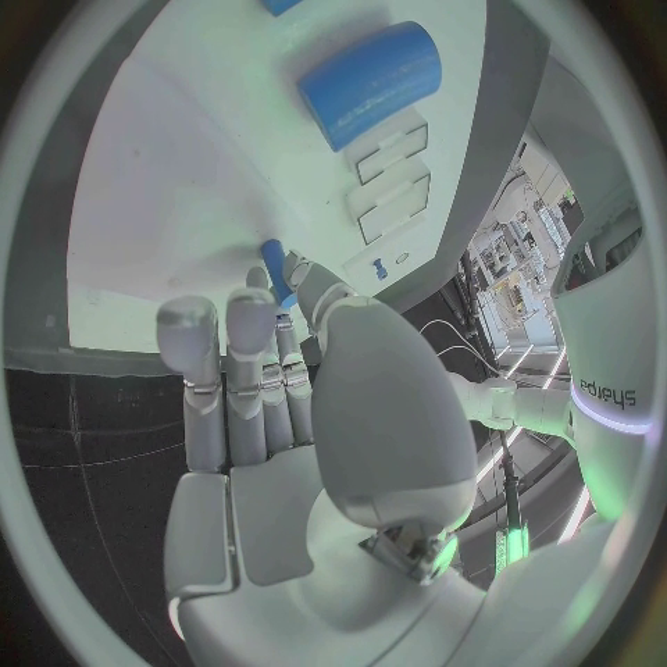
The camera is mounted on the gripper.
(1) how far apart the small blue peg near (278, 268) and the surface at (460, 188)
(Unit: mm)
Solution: The distance is about 230 millimeters.
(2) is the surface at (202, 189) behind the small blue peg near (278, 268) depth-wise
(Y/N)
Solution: N
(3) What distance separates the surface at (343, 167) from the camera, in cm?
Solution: 11.1 centimeters.
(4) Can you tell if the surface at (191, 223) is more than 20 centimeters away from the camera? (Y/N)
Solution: N
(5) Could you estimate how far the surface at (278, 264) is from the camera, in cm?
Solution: 12.9 centimeters from the camera.
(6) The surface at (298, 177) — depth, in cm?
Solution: Somewhere near 10.5 centimeters.
